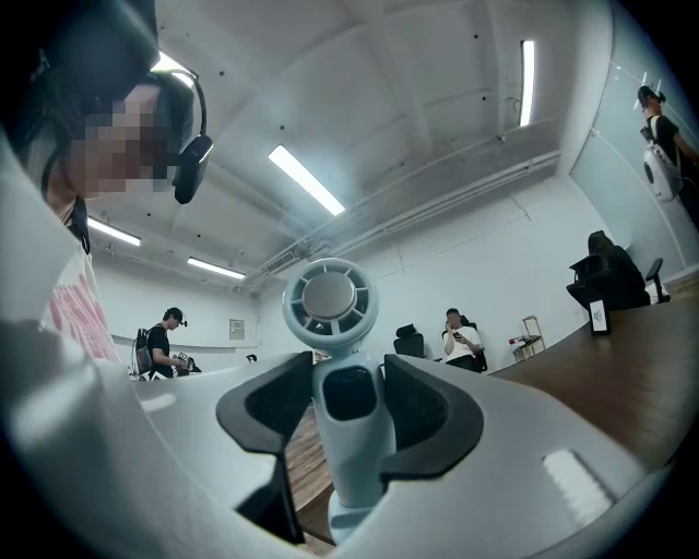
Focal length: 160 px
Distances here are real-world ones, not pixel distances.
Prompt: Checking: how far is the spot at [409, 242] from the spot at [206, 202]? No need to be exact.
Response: 3.6 metres

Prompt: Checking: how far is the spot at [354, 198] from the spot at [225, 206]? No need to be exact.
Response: 2.4 metres

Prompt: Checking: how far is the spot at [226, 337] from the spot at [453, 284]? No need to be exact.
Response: 5.2 metres

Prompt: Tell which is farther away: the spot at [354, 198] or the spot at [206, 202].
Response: the spot at [354, 198]

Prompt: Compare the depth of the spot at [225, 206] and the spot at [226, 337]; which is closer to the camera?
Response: the spot at [225, 206]

